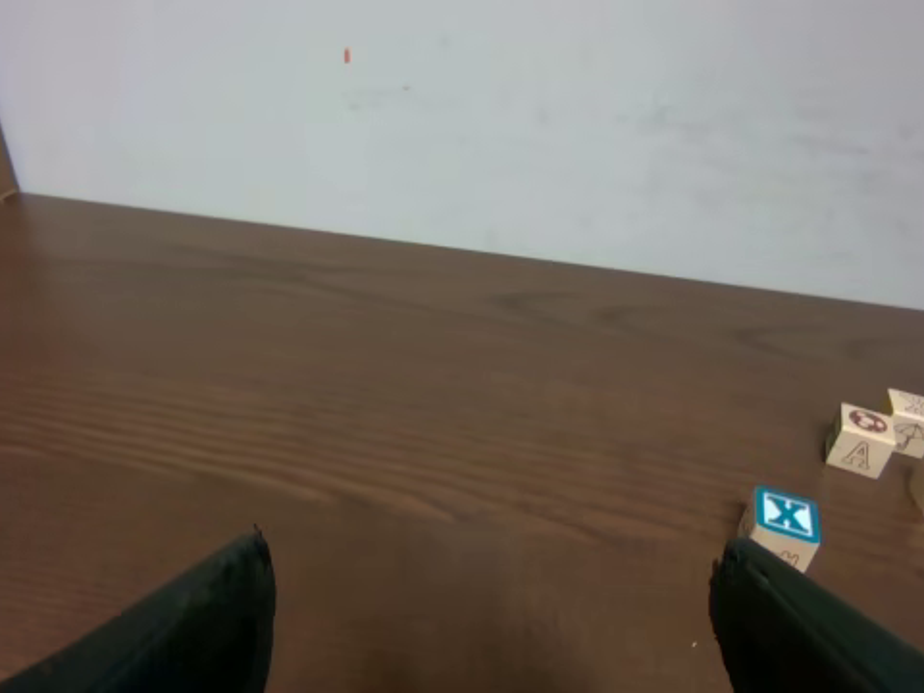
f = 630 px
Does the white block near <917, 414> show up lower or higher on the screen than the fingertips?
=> higher
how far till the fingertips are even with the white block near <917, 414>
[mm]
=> approx. 256 mm
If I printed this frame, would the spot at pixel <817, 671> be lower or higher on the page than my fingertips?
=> lower
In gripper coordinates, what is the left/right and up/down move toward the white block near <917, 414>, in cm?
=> right: 26.1 cm, then down: 13.4 cm
